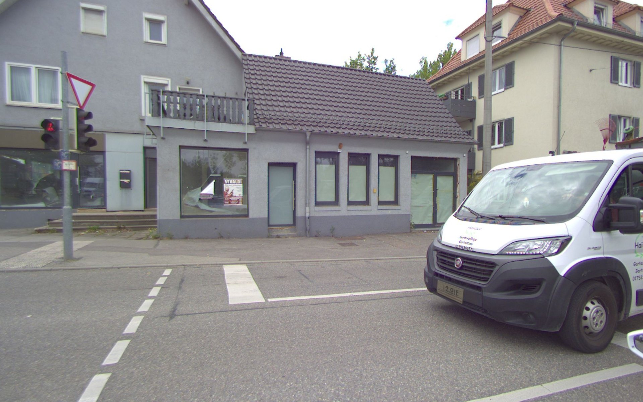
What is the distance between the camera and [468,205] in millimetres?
4754

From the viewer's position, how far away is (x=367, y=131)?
11.9m

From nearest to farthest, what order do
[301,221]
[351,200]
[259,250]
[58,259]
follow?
[58,259]
[259,250]
[301,221]
[351,200]

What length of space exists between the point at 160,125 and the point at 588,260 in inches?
405

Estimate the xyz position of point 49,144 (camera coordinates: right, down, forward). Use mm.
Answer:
(-5639, -1168, 6770)

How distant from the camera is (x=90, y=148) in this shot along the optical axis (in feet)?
42.2

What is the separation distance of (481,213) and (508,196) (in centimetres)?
137

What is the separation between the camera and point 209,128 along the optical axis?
10.3 m

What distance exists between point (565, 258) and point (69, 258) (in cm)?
829

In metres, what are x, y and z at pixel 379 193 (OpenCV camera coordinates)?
(2.16, -0.38, 12.80)

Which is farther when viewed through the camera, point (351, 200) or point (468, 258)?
point (351, 200)

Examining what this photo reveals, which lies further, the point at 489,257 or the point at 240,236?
the point at 240,236

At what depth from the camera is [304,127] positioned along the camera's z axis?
11019 mm

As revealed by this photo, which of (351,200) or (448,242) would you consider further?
(351,200)

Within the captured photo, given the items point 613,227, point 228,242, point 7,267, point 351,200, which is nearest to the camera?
point 613,227

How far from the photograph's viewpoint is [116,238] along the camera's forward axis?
29.6 feet

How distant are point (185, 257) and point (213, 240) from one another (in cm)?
227

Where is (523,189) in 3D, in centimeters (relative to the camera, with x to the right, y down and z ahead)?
(306, -21, 504)

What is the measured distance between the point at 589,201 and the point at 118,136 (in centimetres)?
1478

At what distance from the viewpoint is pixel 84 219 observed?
453 inches

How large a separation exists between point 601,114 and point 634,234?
17.5 meters

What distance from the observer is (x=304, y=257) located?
25.8 ft

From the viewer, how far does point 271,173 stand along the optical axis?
11402 mm
